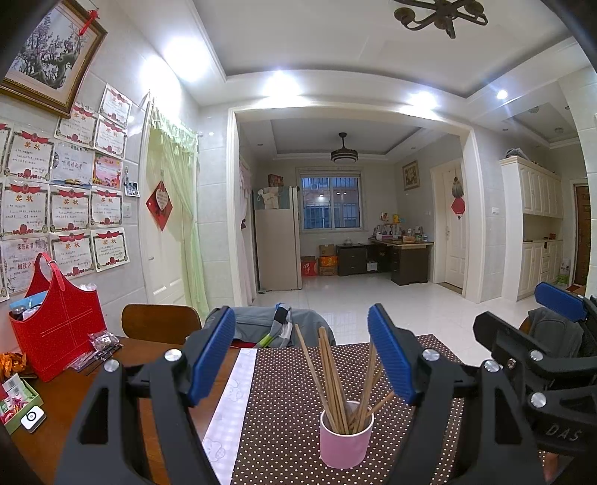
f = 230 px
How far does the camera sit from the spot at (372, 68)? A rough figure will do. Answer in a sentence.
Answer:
The distance between the lens and the spot at (372, 68) is 159 centimetres.
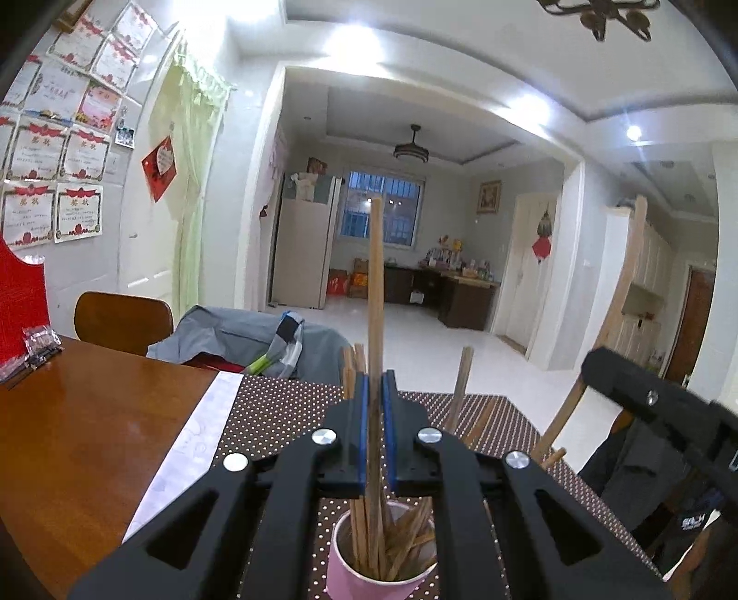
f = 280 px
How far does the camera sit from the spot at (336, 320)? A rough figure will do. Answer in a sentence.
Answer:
The distance between the lens and the spot at (336, 320) is 324 centimetres.
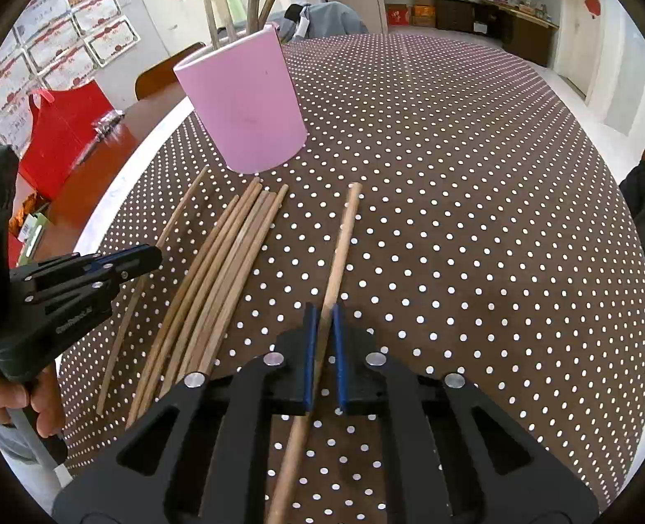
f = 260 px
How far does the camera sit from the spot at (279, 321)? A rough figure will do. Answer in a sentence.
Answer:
The distance between the lens and the spot at (279, 321) is 15 centimetres.
